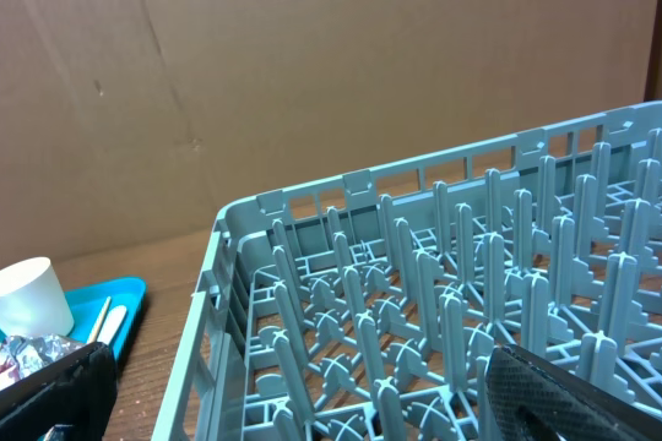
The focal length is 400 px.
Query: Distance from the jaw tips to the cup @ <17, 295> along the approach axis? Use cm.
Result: 24.8 cm.
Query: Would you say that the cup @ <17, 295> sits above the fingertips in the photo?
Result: Yes.
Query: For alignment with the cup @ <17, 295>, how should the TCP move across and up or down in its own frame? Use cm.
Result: Left: 28.2 cm and down: 15.9 cm.
